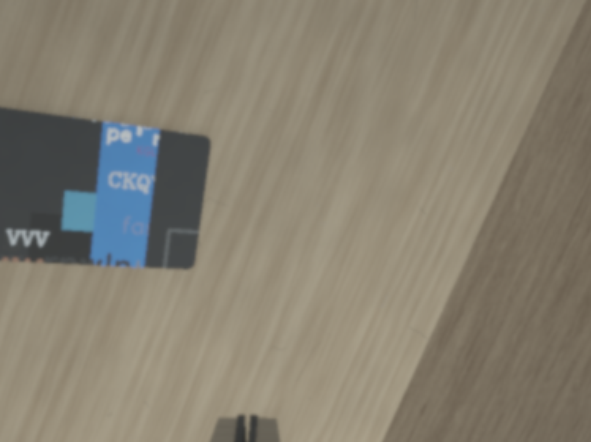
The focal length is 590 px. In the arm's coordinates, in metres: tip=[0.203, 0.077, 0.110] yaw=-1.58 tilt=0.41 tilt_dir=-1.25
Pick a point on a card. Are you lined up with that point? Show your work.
Card: at (76, 190)
Where the gripper would land: (176, 311)
Gap right in the image ≈ -0.033 m
Gap up in the image ≈ 0.054 m
Image right, in the arm's axes = (cos(yaw), sin(yaw)) = (cos(-1.58), sin(-1.58)) = (-0.009, -1.000)
Image up, in the arm's axes = (-sin(yaw), cos(yaw)) = (1.000, -0.009)
Move = gap right × image right + gap up × image up = -0.033 × (-0.009, -1.000) + 0.054 × (1.000, -0.009) = (0.054, 0.033) m
New position = tip + move = (0.203, 0.077) + (0.054, 0.033) = (0.257, 0.110) m
Distance to move = √(0.054² + 0.033²) = 0.063 m
Lined up (within 0.02 m)? 0.063 ≥ 0.02, so no
